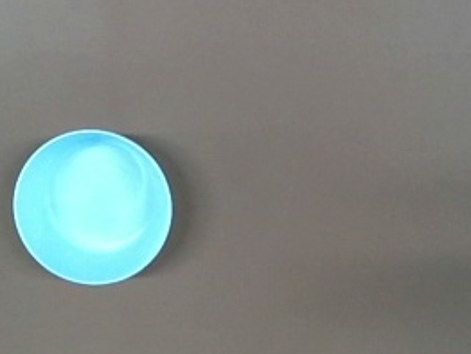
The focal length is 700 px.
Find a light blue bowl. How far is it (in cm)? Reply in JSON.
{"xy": [92, 194], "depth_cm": 56.5}
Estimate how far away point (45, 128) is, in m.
0.560
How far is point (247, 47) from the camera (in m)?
0.546
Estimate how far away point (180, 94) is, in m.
0.553
